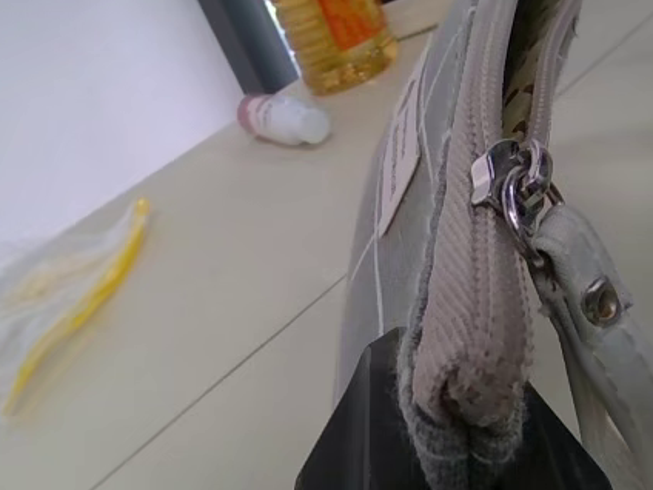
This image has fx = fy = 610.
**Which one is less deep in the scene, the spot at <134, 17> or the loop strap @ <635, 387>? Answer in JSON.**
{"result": "loop strap @ <635, 387>"}

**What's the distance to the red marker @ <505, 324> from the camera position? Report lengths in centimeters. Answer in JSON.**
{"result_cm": null}

